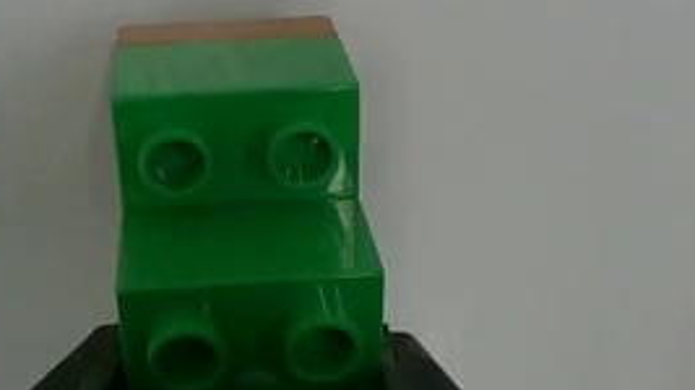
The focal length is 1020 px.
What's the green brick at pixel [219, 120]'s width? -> Side to side, the width of the green brick at pixel [219, 120] is about 3.0 cm.
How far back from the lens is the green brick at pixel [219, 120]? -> Measured from the camera, the green brick at pixel [219, 120] is 12.9 cm away.
